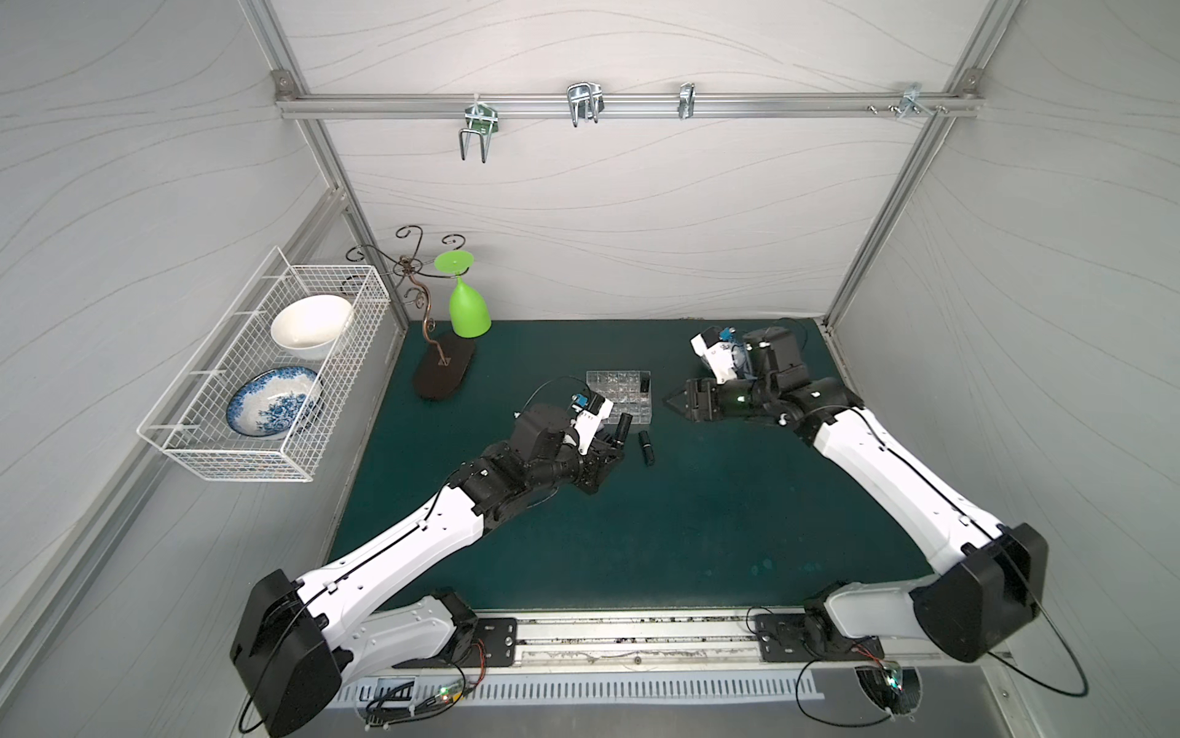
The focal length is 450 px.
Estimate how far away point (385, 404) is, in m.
1.071
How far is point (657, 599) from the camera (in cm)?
79.4
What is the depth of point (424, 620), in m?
0.592
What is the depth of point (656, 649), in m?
0.744
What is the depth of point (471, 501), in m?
0.525
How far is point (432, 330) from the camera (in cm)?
103.6
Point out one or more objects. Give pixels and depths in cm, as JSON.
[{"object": "dark metal cup stand", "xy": [440, 374], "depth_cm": 110.1}, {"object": "green plastic goblet", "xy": [470, 318], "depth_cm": 94.4}, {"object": "right black cable", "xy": [764, 607], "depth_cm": 74.6}]
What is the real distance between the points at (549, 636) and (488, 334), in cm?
58.8
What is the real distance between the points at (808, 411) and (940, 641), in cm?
25.7
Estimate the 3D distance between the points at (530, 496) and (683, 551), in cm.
41.9
